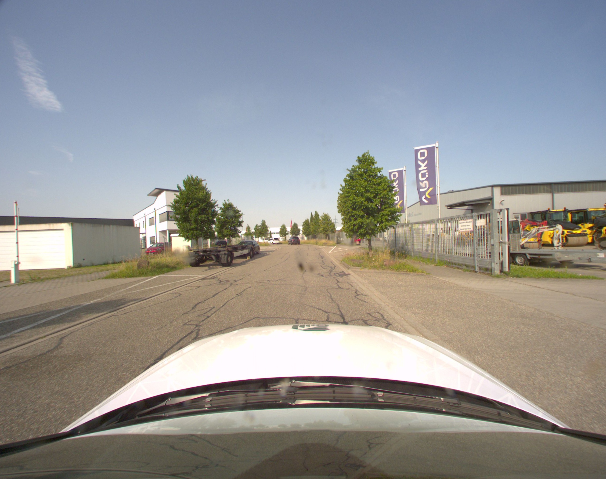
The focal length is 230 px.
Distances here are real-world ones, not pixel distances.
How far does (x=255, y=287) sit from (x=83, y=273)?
446 inches

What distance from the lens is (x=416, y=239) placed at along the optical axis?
43.1 feet

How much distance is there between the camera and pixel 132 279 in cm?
997

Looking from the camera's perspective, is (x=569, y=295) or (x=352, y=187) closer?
(x=569, y=295)

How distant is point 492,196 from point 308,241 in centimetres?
3259

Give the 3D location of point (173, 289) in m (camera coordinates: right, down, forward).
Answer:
(-4.66, 1.77, 7.93)

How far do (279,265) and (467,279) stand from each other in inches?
357

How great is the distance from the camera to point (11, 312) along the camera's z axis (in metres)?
5.51

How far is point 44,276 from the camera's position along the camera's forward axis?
38.6ft

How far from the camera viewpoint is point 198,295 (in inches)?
266

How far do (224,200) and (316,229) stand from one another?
23561 millimetres

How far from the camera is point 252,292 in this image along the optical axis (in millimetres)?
6955

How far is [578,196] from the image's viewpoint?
107 feet

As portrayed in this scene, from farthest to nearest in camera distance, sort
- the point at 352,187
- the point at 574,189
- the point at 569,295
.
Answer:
the point at 574,189
the point at 352,187
the point at 569,295

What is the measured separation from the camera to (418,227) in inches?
507

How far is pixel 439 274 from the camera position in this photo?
807 cm

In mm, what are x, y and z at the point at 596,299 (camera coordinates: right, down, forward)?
(5761, 1202, 4512)

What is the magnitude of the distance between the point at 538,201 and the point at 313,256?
36232 millimetres

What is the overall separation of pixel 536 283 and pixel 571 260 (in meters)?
3.71

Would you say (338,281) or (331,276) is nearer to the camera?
(338,281)

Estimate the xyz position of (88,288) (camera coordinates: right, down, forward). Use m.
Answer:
(-7.90, 1.80, 8.17)

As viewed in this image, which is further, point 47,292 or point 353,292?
point 47,292

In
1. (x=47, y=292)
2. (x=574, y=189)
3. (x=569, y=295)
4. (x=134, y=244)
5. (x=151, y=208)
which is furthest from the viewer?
(x=151, y=208)
